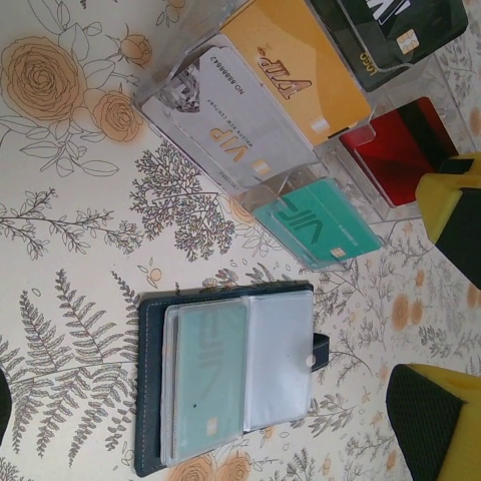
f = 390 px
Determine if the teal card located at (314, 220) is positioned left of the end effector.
Nope.
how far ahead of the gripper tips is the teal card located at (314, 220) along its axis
17.0 cm.
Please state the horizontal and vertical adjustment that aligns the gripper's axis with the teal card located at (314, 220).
Right by 8.0 cm and down by 2.9 cm.
